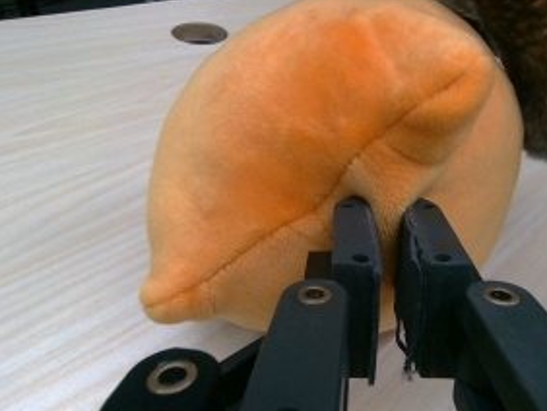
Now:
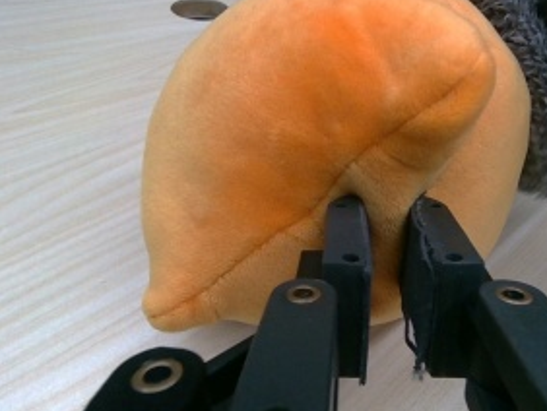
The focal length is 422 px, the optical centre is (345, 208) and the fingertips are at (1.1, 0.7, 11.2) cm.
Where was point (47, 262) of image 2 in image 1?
[45, 281]
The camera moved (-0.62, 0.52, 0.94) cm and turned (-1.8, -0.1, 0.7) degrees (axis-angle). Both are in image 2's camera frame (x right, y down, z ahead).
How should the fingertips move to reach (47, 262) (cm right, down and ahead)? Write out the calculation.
Same point in image 1: (45, 281)
Lens distortion: small
Corrected for the turn = (45, 281) rotated by (1.8, 0.1, -0.7) degrees = (48, 271)
Shift in y = 271 - 262 = 9 px, too small to triangulate
Depth ≈ 17.3 cm
Right of the camera ≈ -12.4 cm
Down from the camera ≈ 2.3 cm
From the fingertips = (right, down, depth) - fingertips = (-12.4, 2.3, 17.3) - (1.1, 0.7, 11.2) = (-13.5, 1.6, 6.1) cm
Between the fingers? no
